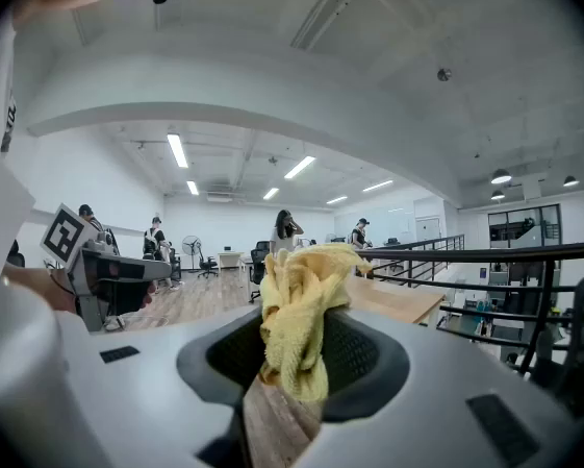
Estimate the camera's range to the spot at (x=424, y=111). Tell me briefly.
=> 1.97 meters from the camera.
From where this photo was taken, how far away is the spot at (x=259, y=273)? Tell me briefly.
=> About 2.77 meters from the camera.
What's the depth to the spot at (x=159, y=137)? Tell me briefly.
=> Roughly 2.31 meters.
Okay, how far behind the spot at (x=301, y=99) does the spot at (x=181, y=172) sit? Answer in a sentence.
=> I'd say 2.90 meters.
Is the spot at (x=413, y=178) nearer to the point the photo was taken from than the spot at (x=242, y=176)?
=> yes
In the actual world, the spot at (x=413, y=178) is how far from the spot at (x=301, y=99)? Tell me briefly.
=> Roughly 2.40 meters in a straight line.
